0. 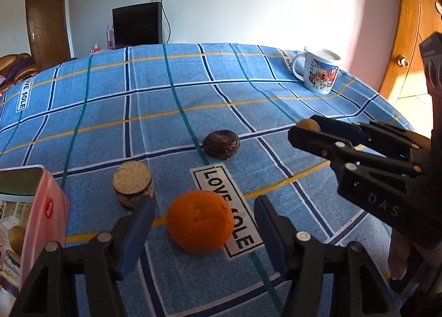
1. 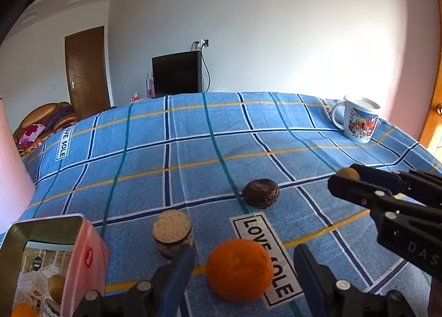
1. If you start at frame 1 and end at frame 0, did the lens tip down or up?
down
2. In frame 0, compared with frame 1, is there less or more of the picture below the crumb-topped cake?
more
